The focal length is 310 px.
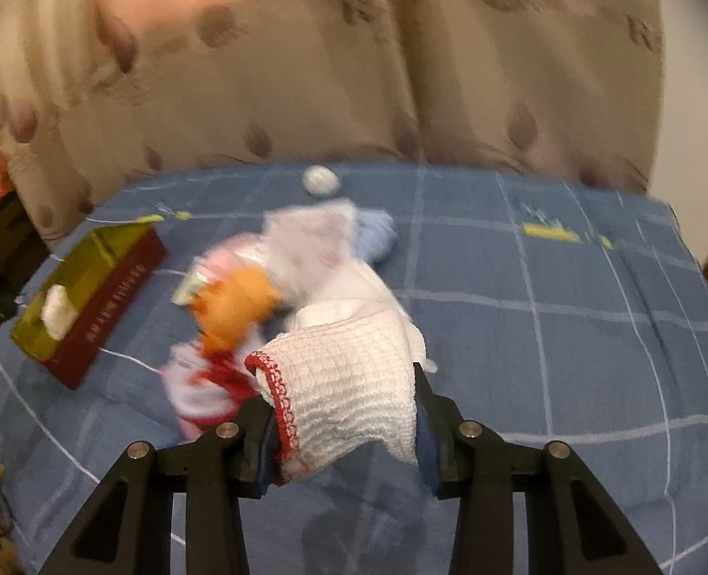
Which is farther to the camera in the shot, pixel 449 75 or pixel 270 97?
pixel 270 97

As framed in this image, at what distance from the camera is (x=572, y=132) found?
0.36m

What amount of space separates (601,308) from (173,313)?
43.9 centimetres

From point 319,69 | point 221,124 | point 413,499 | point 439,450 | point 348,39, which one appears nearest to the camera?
point 439,450

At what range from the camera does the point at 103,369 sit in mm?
233

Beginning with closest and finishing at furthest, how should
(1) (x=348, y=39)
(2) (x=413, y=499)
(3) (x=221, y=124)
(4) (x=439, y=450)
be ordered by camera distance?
1. (4) (x=439, y=450)
2. (2) (x=413, y=499)
3. (1) (x=348, y=39)
4. (3) (x=221, y=124)

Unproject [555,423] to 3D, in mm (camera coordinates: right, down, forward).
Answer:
(147, 99, 175)

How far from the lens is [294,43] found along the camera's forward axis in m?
0.35

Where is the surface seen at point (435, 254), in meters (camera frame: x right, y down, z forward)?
(0.084, -0.034, 0.313)

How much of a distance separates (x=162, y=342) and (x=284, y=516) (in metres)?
0.20

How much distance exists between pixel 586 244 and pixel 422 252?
8.68 inches

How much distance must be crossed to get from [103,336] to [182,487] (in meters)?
0.31

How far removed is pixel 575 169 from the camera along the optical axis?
403 millimetres

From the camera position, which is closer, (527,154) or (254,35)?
(254,35)

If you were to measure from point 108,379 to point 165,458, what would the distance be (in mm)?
249

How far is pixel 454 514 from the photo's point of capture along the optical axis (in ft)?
0.47

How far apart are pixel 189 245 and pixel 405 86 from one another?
36.8 centimetres

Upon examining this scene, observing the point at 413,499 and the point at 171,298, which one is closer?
the point at 413,499

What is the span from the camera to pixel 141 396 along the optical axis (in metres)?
0.21

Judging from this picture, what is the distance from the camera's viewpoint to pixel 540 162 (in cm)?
42.0

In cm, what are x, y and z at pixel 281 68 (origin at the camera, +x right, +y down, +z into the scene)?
(-11.2, -34.2, 38.6)

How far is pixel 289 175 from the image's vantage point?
0.48 metres

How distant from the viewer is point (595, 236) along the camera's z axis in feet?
1.04
